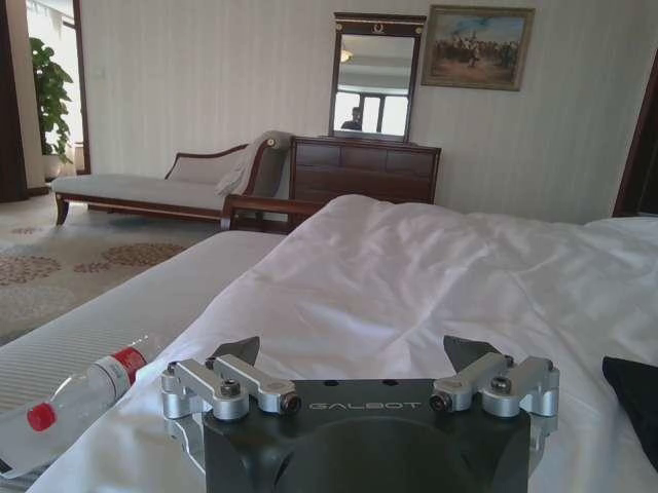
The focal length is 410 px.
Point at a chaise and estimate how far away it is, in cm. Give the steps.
Position in the image: (199, 180)
Edges: (56, 217), (283, 167)
Size in pixels = sqrt((283 - 56)**2 + (217 - 167)**2) = 232 px
Actual size ~ 191.0 cm
Distance from the camera = focal length * actual size / size in pixels = 410 * 191.0 / 232 = 337.5 cm
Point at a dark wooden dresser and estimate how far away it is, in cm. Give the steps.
Position in the image: (394, 172)
Edges: (291, 169), (436, 174)
Size in pixels = sqrt((436 - 291)**2 + (174 - 169)**2) = 145 px
Actual size ~ 112.5 cm
Distance from the camera = focal length * actual size / size in pixels = 410 * 112.5 / 145 = 318.1 cm
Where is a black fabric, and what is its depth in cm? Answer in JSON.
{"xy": [633, 380], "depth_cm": 44.2}
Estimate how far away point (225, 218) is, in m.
1.80
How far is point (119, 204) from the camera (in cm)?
318.2
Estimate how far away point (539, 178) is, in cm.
344.4
